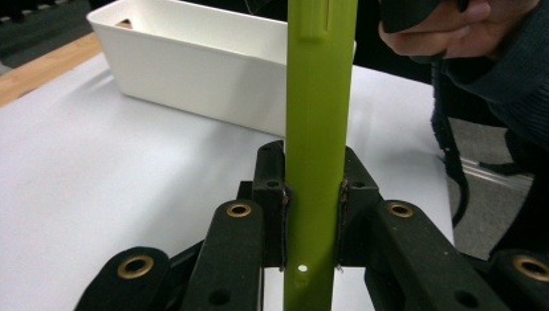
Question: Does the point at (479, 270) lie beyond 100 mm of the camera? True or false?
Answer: False

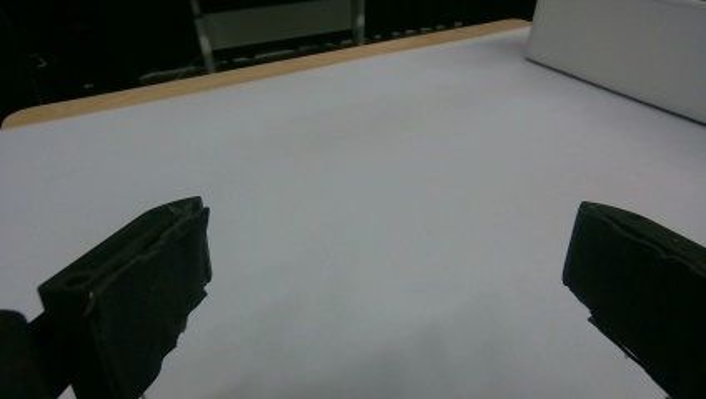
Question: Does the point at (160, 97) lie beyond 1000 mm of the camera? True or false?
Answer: False

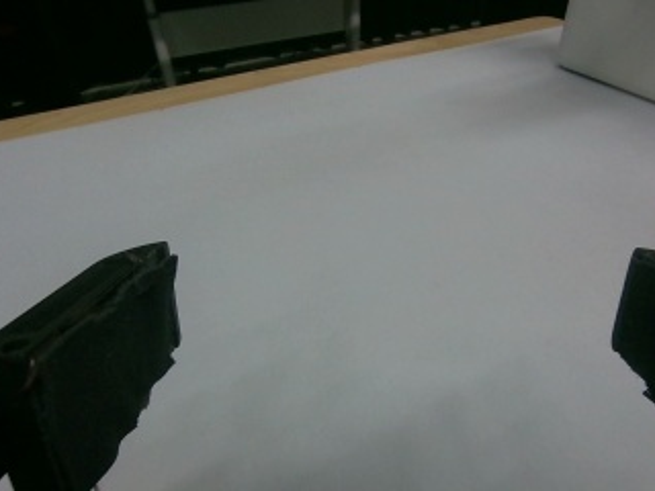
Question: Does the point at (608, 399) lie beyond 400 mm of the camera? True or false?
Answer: False

